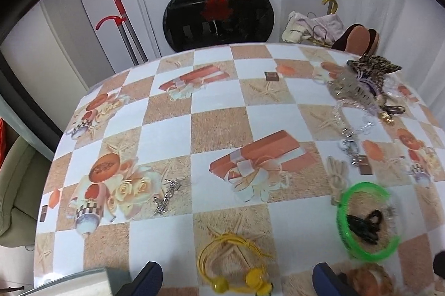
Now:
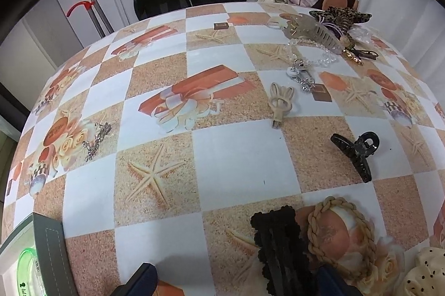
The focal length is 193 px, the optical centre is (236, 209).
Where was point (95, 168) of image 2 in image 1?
[169, 225]
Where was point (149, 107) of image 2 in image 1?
[220, 169]
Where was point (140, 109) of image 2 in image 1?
[211, 170]
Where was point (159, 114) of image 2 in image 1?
[233, 180]
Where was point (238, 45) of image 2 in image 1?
[293, 105]
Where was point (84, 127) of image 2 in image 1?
[144, 175]
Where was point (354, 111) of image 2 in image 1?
[388, 182]
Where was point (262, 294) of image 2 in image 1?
out of view
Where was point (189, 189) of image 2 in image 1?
[270, 258]
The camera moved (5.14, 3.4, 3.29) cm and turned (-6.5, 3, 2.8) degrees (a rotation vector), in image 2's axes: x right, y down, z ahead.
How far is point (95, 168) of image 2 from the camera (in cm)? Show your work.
Match in image 1: (169, 225)
Lens distortion: too large to triangulate
Depth ≈ 13.0 cm
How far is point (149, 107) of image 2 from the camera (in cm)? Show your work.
Match in image 1: (220, 169)
Lens distortion: too large to triangulate
Depth ≈ 14.2 cm
